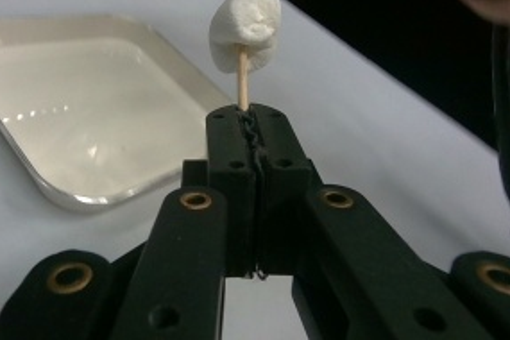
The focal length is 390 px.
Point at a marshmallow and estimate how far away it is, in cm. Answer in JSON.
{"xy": [246, 17], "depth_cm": 13.9}
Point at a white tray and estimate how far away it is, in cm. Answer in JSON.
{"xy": [95, 99], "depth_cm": 25.1}
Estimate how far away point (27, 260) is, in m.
0.161
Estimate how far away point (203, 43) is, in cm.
37.5
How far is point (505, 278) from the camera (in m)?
0.057
